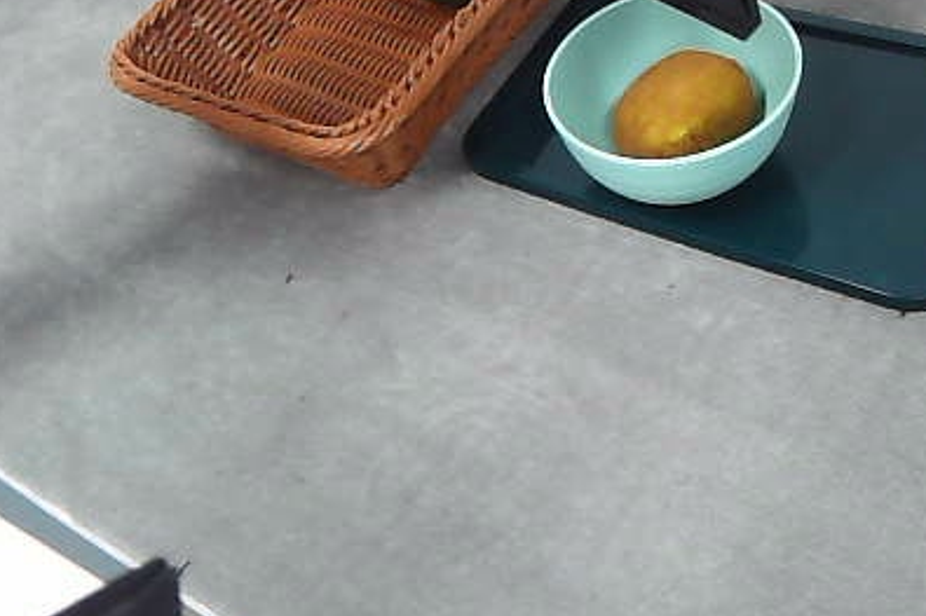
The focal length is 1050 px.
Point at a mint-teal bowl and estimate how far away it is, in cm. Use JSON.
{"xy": [634, 33], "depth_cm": 52.9}
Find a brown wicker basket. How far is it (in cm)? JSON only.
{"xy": [331, 69], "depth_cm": 61.4}
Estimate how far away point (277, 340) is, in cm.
51.7
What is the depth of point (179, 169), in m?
0.604
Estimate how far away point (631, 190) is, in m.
0.497
